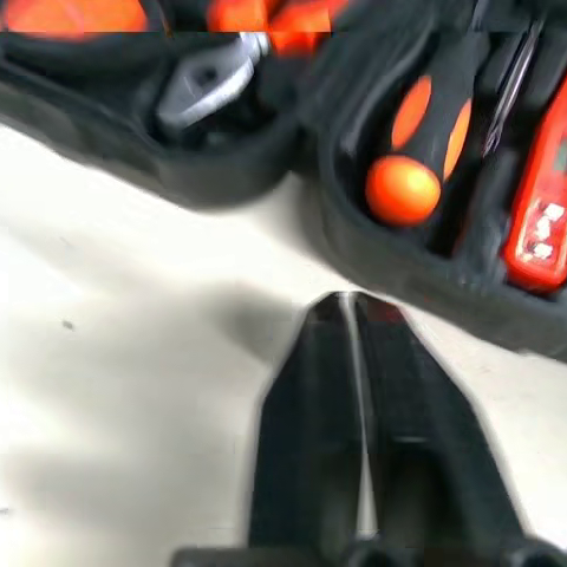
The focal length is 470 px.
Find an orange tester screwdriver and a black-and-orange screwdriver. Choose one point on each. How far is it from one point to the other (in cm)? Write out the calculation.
Orange tester screwdriver: pixel (551, 201), depth ≈ 12.8 cm
Black-and-orange screwdriver: pixel (430, 126), depth ≈ 13.6 cm
Difference across the image ≈ 3.9 cm
Depth difference = 13.6 − 12.8 = 0.8 cm
Straight-line distance = √(difference across the image² + depth difference²) = √(3.9² + 0.8²) = 4.0 cm
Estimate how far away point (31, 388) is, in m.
0.119
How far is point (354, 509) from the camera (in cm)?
6.4
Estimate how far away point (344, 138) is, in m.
0.131
